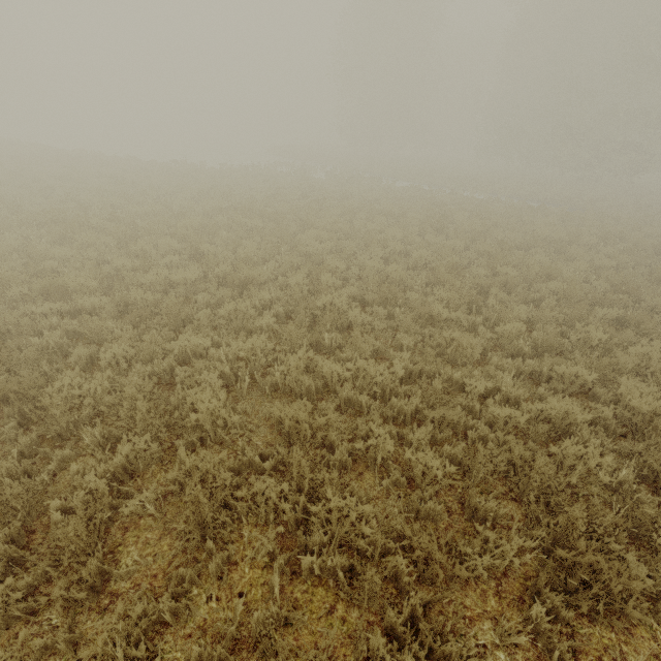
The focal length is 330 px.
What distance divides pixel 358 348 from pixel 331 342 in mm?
607

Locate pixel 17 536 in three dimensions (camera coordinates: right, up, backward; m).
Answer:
(-2.95, -1.94, -3.11)

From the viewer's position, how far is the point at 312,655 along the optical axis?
7.95 ft

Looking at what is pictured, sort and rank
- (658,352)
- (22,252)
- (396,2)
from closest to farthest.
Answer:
(658,352) → (22,252) → (396,2)

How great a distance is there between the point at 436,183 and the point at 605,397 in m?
25.6

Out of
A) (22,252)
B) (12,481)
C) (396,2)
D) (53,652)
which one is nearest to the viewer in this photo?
(53,652)

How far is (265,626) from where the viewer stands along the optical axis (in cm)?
276

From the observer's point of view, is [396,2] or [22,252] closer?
[22,252]

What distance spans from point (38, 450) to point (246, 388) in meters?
2.53

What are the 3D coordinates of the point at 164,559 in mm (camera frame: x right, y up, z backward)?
(-1570, -2167, -3131)

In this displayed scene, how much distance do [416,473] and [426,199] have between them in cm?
1708

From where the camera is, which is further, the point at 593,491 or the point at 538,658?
the point at 593,491

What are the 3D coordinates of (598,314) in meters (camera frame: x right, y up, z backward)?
(6.04, 0.36, -7.45)

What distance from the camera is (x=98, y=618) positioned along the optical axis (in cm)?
279

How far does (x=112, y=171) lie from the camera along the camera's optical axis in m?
18.3

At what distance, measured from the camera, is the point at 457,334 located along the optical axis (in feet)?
19.7

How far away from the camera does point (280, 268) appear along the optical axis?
342 inches

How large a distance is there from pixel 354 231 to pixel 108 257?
7.53m

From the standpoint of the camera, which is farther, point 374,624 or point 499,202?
point 499,202

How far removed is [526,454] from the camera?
401 centimetres

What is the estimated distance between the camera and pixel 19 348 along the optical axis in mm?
5480

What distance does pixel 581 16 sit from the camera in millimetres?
26359
